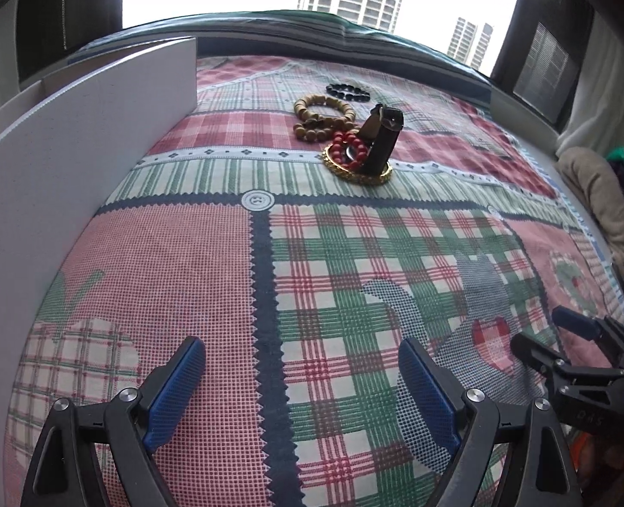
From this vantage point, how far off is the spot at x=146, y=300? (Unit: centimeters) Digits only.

11.9

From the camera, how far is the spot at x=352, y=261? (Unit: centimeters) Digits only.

16.2

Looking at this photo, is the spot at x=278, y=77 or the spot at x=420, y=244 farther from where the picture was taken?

spot at x=278, y=77

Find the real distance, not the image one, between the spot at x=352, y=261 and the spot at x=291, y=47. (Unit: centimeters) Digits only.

57.0

